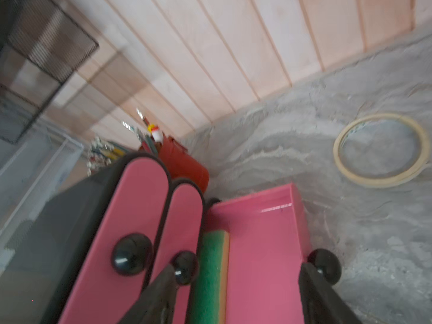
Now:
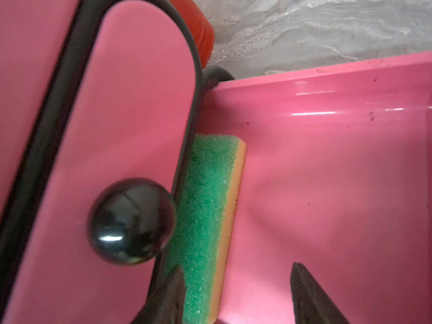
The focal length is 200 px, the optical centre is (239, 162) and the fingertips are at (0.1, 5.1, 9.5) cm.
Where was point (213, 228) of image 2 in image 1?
[215, 282]
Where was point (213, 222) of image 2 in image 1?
[215, 278]
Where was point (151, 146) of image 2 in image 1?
[187, 236]
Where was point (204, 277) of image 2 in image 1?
[214, 314]
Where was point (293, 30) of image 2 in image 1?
[248, 170]
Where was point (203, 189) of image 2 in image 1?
[208, 261]
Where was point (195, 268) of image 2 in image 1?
[208, 309]
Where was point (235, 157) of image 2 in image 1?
[223, 241]
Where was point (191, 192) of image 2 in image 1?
[202, 265]
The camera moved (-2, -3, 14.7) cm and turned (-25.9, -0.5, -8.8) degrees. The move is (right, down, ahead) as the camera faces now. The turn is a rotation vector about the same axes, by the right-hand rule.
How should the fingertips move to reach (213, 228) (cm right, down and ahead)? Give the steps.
Match in image 1: (215, 282)
Lens distortion: small, but non-square pixels can throw off triangulation
Depth by eye: about 13.3 cm
Right of the camera: about -1.8 cm
Down from the camera: about 4.1 cm
Offset = (right, down, depth) - fingertips = (-1.8, 4.1, 13.3) - (0.1, 5.1, 9.5) = (-1.9, -1.0, 3.8) cm
Between the fingers? no
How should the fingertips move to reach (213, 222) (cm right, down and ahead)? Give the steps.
Match in image 1: (215, 278)
Lens distortion: small, but non-square pixels can throw off triangulation
Depth by eye: about 13.4 cm
Right of the camera: about -1.8 cm
Down from the camera: about 3.7 cm
Offset = (right, down, depth) - fingertips = (-1.8, 3.7, 13.4) - (0.1, 5.1, 9.5) = (-1.9, -1.4, 3.9) cm
Between the fingers? no
